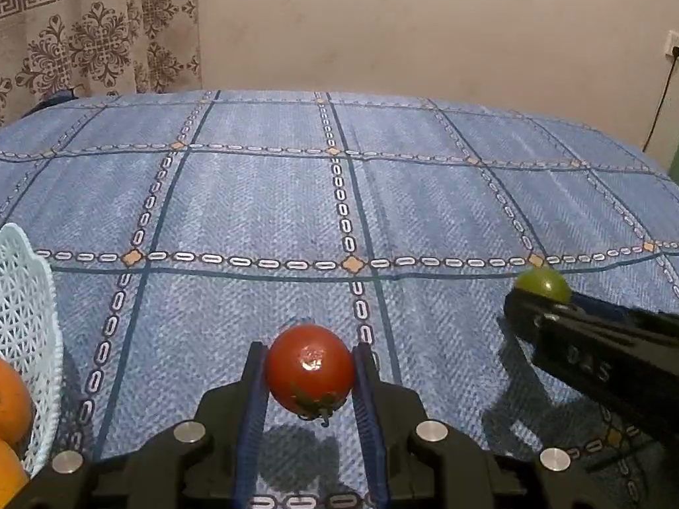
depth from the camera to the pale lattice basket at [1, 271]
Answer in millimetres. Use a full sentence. The depth of the pale lattice basket at [1, 271] is 158 mm.
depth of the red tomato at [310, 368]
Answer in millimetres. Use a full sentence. The depth of the red tomato at [310, 368] is 106 mm.
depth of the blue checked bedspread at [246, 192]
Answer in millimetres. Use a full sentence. The depth of the blue checked bedspread at [246, 192] is 270 mm.
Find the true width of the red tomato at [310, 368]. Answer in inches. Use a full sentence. The red tomato at [310, 368] is approximately 1.0 in in width.
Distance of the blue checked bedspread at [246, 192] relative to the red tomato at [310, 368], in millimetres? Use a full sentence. From the red tomato at [310, 368] to the blue checked bedspread at [246, 192] it is 184 mm.
